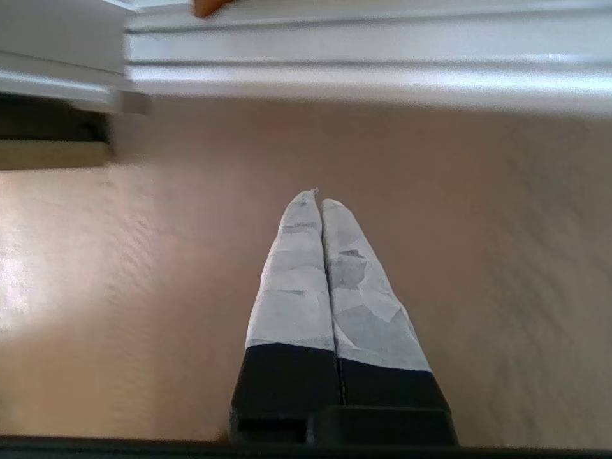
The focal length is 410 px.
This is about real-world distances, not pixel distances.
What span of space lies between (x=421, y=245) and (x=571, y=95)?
0.206 m

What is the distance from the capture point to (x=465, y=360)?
1.625 feet

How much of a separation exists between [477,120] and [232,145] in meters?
0.316

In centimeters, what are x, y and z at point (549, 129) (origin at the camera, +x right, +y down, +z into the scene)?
(23.9, -9.9, 41.9)

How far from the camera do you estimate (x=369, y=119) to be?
49.2 cm

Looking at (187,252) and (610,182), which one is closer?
(610,182)

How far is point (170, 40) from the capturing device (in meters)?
0.508

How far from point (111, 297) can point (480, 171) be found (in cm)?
65.7

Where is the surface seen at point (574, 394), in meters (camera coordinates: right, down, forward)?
(0.285, 0.177, 0.452)

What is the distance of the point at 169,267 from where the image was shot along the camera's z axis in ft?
2.222

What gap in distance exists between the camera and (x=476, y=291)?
0.476 m

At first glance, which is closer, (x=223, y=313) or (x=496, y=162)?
(x=496, y=162)

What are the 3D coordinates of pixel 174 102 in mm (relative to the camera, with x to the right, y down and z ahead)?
(-199, -192, 609)

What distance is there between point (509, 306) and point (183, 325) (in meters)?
0.493

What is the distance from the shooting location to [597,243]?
1.374 feet

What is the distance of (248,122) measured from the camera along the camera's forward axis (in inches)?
22.14

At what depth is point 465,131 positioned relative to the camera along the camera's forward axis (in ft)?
1.482

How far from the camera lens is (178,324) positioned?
692 mm

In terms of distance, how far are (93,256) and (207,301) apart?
272 mm

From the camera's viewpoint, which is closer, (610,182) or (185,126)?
(610,182)

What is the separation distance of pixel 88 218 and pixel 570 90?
0.744m
